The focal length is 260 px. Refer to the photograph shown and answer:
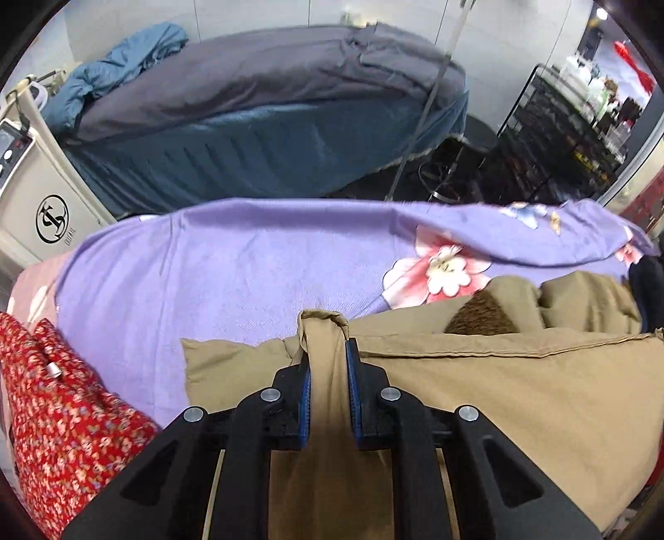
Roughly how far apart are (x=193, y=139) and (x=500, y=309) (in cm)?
83.8

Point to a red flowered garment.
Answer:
[62,420]

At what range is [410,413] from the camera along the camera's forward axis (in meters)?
0.065

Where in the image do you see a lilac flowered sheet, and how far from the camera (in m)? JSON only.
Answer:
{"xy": [233, 266], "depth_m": 0.250}

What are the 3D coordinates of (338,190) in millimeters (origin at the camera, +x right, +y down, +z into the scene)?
(26, -298, 824)

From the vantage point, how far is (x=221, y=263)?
25.0 cm

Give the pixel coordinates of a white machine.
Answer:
(37, 200)

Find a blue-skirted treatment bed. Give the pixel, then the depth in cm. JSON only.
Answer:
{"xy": [257, 125], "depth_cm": 56.9}

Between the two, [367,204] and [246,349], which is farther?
[367,204]

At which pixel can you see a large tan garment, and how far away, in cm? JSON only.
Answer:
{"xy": [498, 399], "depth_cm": 11.1}

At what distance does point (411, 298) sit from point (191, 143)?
77.4 cm

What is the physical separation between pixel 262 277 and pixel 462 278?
0.220 m

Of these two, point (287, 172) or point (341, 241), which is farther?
point (287, 172)

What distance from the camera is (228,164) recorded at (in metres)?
0.718

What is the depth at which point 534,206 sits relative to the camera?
0.352 m

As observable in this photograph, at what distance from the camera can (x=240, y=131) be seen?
58.9cm

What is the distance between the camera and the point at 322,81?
0.454 metres

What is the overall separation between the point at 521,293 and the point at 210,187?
37.52 inches

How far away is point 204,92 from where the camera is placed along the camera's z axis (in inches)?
18.85

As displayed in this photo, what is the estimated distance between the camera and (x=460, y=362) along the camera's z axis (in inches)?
5.13

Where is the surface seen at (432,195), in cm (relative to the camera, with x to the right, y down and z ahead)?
(50.3, -40.6, 113.7)

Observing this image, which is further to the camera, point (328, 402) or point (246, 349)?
point (246, 349)
